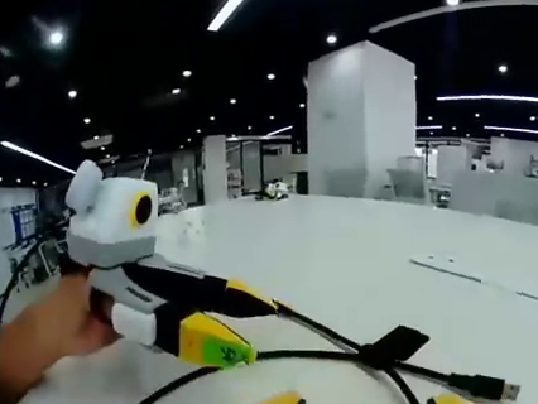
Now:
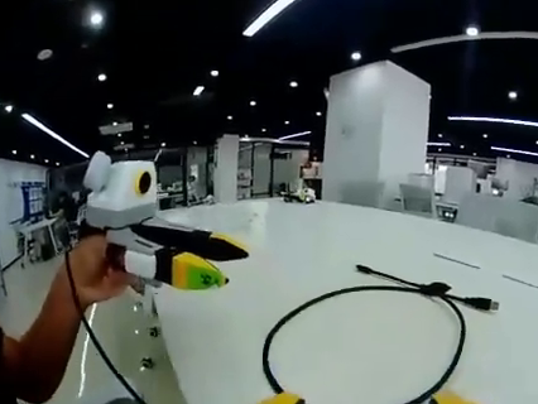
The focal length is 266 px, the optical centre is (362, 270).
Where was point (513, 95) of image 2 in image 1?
[503, 69]
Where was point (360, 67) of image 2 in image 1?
[338, 51]
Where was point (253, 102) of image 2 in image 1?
[233, 100]
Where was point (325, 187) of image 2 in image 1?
[310, 179]
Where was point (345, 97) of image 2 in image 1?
[325, 84]
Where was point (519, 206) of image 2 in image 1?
[522, 184]
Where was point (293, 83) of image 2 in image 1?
[271, 76]
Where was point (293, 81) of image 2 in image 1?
[271, 73]
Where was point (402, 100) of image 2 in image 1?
[385, 82]
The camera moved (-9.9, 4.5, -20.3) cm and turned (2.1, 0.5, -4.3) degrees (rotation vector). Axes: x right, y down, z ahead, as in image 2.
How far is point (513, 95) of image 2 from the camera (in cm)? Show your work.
In image 1: (503, 69)
Lens distortion: too large to triangulate
Depth ≈ 289.2 cm
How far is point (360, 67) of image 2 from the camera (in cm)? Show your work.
In image 1: (338, 51)
Lens distortion: too large to triangulate
Depth ≈ 269.4 cm
